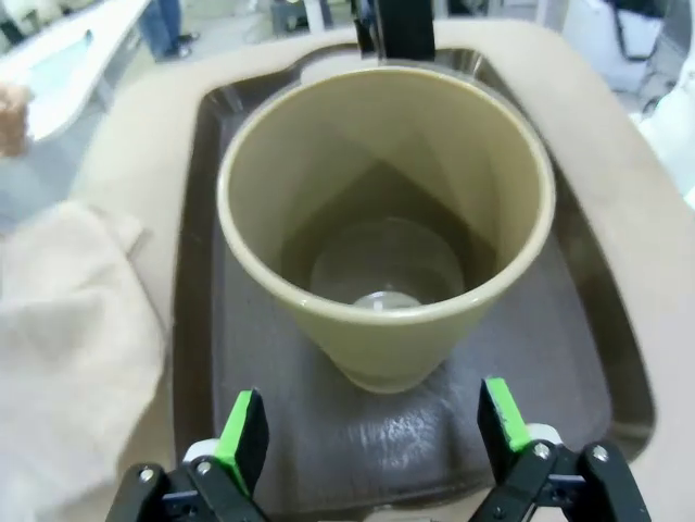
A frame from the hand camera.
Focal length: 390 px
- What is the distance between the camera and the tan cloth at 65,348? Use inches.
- The tan cloth at 65,348 sits about 10.1 inches away.
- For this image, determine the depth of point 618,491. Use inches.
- Looks like 2.6 inches.
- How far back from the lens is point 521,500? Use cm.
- Depth: 7.1 centimeters.
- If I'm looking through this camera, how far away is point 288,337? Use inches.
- The camera is 9.7 inches from point 288,337.
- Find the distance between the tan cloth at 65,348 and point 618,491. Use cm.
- 34.7 centimeters
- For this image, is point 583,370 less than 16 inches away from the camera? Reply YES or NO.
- YES
